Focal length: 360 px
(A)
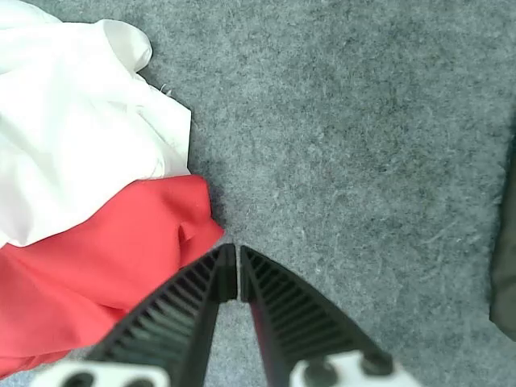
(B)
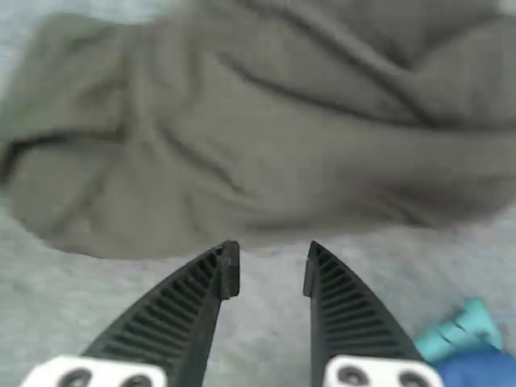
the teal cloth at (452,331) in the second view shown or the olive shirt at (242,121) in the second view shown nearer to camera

the olive shirt

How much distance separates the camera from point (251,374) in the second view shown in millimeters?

approximately 270 mm

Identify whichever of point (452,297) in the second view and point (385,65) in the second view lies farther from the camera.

point (452,297) in the second view

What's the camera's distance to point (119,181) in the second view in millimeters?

approximately 229 mm

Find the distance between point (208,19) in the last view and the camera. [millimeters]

approximately 218 mm

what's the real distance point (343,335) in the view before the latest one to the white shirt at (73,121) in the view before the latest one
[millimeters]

approximately 200 mm

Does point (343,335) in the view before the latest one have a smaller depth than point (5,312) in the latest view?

yes

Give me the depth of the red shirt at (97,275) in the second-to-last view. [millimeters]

approximately 223 mm

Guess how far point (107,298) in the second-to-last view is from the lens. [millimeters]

approximately 229 mm

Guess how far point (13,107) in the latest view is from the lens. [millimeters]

approximately 212 mm

